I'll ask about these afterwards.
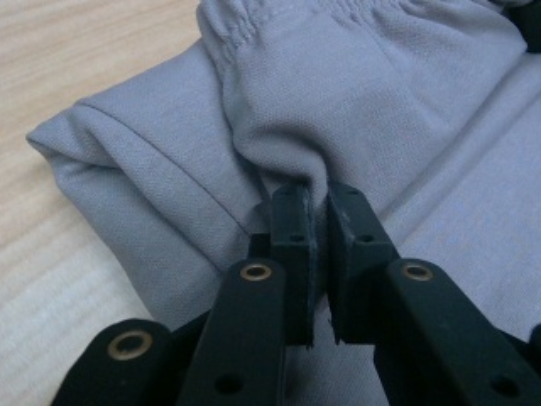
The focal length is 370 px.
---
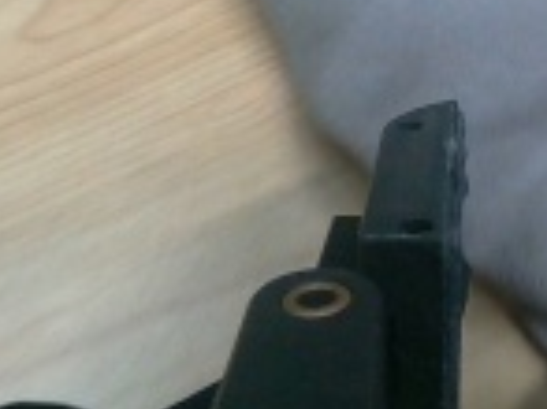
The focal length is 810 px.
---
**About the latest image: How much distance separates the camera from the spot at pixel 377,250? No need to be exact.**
It's about 8cm away.

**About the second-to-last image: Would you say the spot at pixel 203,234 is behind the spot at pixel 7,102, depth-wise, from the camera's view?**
no

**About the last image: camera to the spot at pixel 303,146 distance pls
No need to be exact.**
It's about 14cm away.

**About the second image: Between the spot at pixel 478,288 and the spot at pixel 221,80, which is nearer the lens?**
The closer one is the spot at pixel 478,288.

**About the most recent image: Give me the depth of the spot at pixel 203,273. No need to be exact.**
The camera is 14cm from the spot at pixel 203,273.

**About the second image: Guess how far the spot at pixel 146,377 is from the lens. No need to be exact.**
Estimated at 13cm.

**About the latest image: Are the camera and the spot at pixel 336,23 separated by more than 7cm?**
yes

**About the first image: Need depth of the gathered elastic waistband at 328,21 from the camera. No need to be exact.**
11cm.

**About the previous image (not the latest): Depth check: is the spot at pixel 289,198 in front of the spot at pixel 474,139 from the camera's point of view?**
yes

